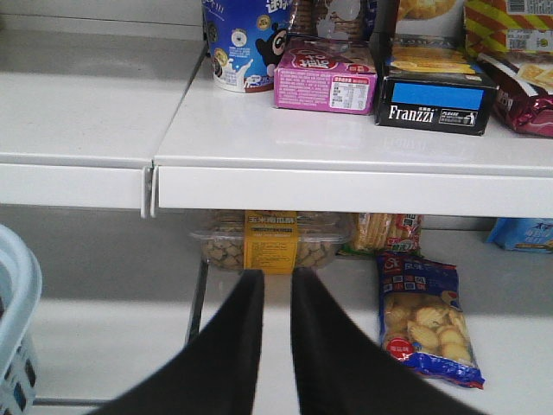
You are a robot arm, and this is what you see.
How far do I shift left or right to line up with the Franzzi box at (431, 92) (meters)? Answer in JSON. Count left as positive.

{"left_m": -0.121}

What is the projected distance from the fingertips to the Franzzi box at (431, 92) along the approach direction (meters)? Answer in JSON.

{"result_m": 0.235}

